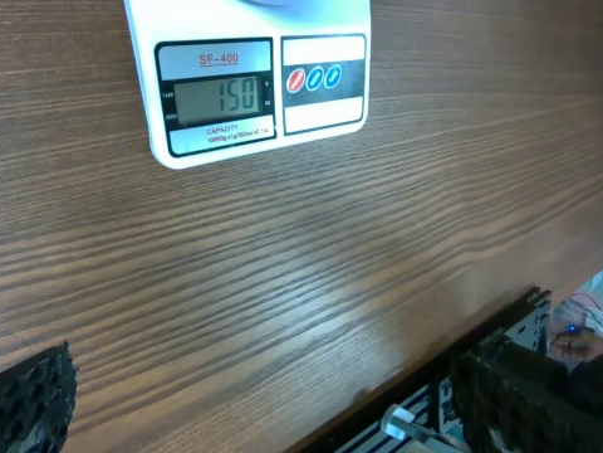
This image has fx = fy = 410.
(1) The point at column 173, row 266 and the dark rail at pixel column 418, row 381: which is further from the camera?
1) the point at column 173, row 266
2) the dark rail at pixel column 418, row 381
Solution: 2
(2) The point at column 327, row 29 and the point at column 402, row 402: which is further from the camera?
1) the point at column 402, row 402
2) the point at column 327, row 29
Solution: 1
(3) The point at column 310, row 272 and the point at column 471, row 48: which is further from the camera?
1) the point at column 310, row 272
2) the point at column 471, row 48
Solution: 2
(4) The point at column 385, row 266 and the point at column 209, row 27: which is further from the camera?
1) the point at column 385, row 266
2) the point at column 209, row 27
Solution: 1
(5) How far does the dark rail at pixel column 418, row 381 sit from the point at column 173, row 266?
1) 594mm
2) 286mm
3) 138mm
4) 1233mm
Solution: 2
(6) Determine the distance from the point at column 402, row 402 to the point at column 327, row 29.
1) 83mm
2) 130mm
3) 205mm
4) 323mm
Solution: 4
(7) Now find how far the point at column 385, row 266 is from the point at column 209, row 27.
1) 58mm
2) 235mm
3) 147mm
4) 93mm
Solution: 2
